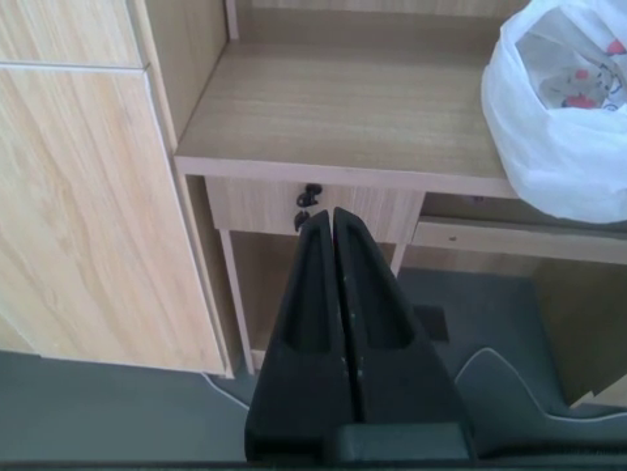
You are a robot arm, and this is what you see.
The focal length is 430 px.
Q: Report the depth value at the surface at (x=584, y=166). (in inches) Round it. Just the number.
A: 17
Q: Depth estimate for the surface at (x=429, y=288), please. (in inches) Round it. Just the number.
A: 47
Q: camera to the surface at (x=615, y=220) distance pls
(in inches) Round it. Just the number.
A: 18
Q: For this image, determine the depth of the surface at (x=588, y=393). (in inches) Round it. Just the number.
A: 36
